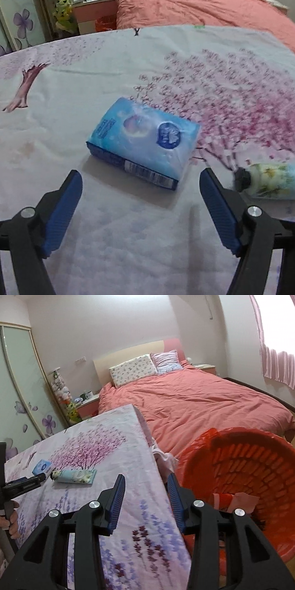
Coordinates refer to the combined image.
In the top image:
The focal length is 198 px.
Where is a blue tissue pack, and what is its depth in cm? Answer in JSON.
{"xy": [145, 139], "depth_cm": 13.6}
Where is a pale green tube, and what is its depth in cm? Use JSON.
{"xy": [288, 182], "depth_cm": 10.6}
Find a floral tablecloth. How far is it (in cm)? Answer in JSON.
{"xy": [14, 139], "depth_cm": 16.7}
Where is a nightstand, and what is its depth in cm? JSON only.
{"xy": [92, 8], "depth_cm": 153.7}
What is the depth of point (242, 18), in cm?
105.8
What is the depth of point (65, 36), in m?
1.85
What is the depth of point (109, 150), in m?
0.13
